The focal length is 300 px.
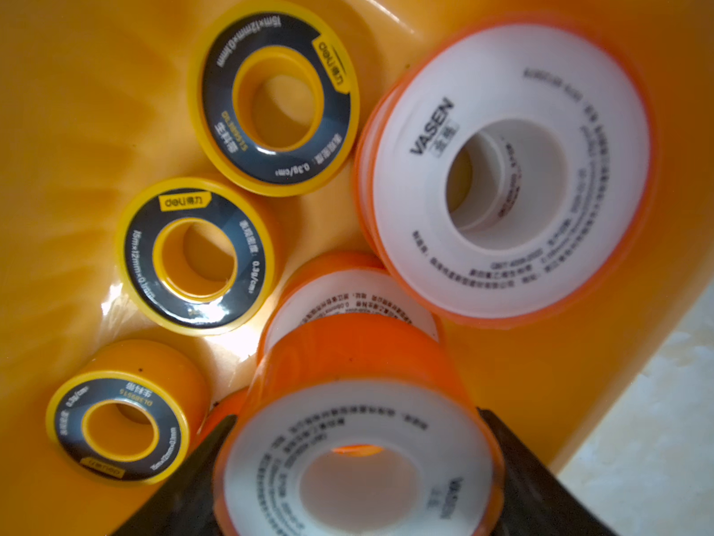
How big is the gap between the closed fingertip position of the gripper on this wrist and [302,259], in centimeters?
6.4

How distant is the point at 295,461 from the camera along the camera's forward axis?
0.216 ft

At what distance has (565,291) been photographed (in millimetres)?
84

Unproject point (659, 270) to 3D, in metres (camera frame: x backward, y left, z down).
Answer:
(-0.077, -0.078, 0.001)

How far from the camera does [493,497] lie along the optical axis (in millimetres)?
71

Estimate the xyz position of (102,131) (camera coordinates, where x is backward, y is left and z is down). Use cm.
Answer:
(-9.0, 7.8, -3.9)

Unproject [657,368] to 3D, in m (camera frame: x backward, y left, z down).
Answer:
(-0.166, -0.165, 0.051)

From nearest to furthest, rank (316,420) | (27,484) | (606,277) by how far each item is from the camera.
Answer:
1. (316,420)
2. (606,277)
3. (27,484)

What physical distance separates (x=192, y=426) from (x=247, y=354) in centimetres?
3.3

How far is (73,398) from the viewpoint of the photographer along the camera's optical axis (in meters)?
0.116

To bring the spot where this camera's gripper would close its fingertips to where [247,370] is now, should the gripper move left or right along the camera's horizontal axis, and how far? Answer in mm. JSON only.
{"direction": "left", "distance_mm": 51}

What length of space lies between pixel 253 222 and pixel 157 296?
4.4 centimetres

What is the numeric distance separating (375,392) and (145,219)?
9.4cm

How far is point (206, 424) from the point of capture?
0.443ft

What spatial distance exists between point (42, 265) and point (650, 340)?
0.176m

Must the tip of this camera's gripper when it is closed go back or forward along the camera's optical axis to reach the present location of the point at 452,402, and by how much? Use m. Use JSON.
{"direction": "back", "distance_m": 0.032}

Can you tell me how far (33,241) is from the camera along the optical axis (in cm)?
8.9

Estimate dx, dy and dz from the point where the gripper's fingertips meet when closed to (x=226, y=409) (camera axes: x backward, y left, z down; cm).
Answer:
(-3.7, 5.8, 1.0)

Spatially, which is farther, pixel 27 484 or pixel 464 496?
pixel 27 484

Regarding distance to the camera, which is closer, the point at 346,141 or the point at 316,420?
the point at 316,420

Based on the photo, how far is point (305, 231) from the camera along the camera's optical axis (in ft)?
0.408

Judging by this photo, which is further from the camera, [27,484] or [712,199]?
[27,484]

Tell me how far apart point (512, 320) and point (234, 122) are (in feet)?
0.341

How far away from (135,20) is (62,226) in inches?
2.47

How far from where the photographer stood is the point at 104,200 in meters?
0.104

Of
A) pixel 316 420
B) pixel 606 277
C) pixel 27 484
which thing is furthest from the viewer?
pixel 27 484

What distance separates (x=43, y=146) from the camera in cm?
7.8
